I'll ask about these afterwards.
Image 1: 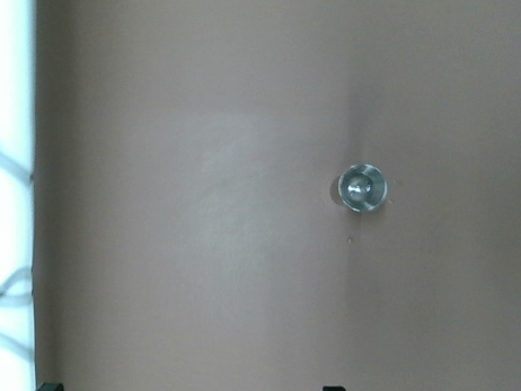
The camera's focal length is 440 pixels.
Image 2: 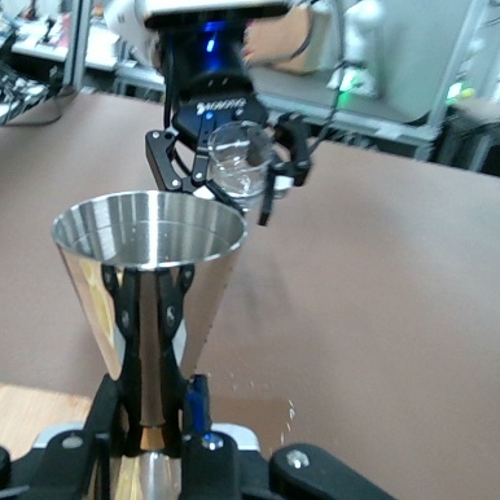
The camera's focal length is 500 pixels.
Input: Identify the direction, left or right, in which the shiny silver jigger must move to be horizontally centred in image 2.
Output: right
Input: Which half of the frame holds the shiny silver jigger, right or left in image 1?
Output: right
